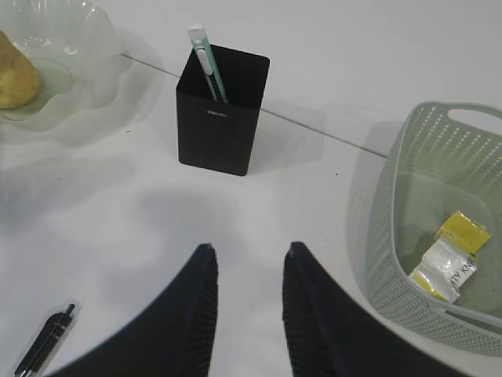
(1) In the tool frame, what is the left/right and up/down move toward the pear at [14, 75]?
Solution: left by 23.2 cm, up by 0.1 cm
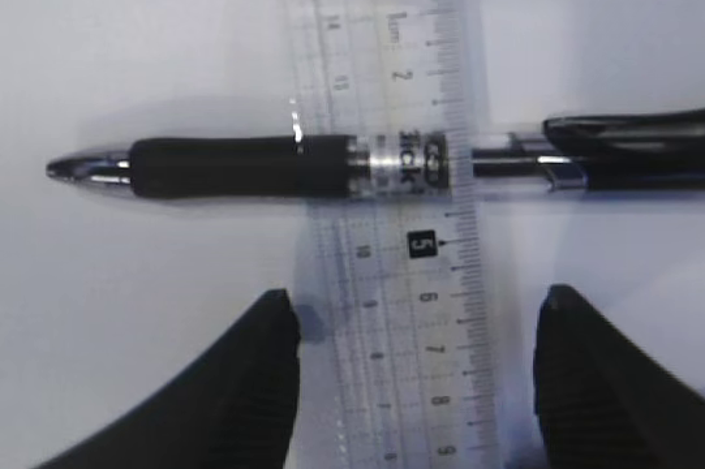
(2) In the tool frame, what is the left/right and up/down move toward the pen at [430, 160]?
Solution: right by 0.3 cm, up by 2.9 cm
